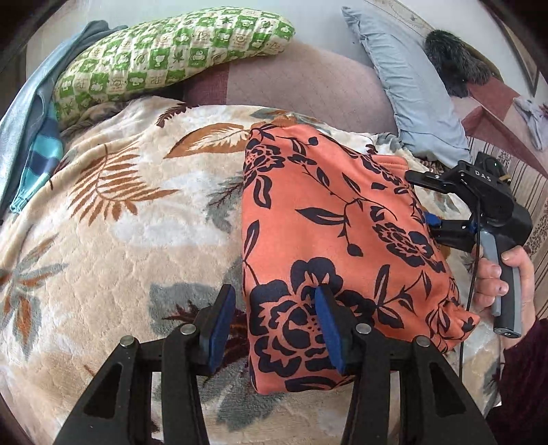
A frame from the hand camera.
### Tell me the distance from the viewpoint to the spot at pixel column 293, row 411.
10.5 cm.

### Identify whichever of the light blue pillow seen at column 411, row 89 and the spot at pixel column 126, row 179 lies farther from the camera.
The light blue pillow seen at column 411, row 89.

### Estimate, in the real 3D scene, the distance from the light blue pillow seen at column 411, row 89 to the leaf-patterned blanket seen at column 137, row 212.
60.9 cm.

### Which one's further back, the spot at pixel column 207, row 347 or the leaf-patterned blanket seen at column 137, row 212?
The leaf-patterned blanket seen at column 137, row 212.

